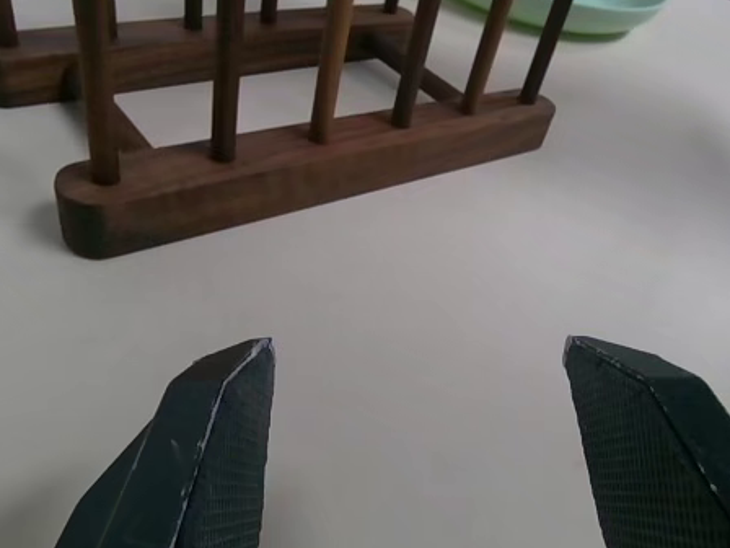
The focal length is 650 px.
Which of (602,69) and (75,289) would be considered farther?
(602,69)

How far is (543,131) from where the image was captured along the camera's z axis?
0.980ft

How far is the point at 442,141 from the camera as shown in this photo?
260 millimetres

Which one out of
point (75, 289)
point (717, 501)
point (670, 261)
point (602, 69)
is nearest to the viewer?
point (717, 501)

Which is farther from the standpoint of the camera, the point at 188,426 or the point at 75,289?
the point at 75,289

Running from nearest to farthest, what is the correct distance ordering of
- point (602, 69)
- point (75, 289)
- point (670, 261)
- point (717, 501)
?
point (717, 501) → point (75, 289) → point (670, 261) → point (602, 69)

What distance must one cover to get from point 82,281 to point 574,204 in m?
0.192

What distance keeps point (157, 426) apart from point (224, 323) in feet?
0.363

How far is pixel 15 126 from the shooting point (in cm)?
23.6

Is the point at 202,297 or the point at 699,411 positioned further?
the point at 202,297

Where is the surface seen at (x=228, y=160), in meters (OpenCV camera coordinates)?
(-0.044, -0.037, 0.211)

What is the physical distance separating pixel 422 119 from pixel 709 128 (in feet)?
0.642

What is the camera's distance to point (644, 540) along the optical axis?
75mm

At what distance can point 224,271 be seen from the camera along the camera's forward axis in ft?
0.647

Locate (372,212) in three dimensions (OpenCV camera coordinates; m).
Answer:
(0.003, -0.022, 0.238)

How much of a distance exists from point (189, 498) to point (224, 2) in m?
0.156

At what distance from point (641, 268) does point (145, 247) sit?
177mm

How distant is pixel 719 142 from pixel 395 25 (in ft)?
0.607

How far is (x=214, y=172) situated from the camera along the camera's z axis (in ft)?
0.675

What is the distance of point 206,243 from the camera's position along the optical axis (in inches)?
8.11

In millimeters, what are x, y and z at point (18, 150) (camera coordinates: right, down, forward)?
(-121, -43, 224)

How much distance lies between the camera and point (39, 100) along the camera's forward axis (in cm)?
24.9

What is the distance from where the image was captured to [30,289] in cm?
17.6
